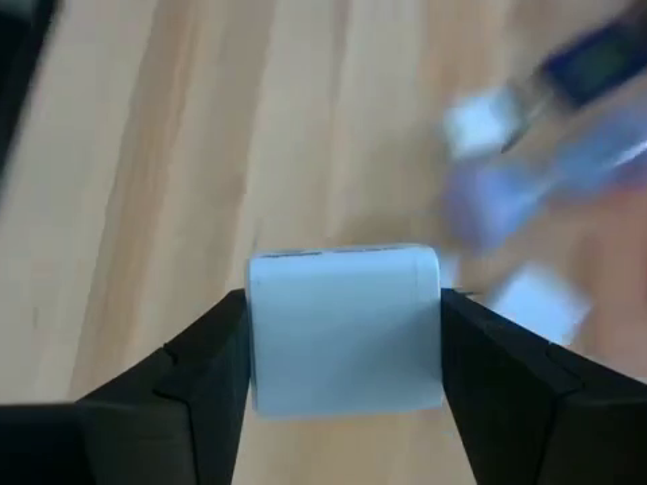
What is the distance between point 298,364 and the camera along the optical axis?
10.1cm

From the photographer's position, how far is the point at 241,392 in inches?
3.55

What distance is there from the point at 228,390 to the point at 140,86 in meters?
0.242

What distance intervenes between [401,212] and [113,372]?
0.172 meters

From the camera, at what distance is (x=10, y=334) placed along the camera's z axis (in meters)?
0.224

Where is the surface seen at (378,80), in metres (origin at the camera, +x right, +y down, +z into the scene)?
(0.033, -0.098, 0.267)

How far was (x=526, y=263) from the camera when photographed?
0.773 ft

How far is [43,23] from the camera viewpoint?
10.99 inches

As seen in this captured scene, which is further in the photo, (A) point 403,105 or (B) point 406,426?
(A) point 403,105

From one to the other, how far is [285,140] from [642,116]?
0.592ft

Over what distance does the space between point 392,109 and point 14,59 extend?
24.2 centimetres

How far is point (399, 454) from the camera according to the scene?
210 mm

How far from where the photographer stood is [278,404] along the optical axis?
102mm

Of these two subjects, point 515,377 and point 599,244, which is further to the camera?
point 599,244

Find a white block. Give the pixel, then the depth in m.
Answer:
(344, 328), 0.100 m

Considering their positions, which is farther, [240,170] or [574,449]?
[240,170]

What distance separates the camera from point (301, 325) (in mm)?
100

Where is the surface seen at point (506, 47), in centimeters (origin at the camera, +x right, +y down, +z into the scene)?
(11.3, -12.1, 27.3)
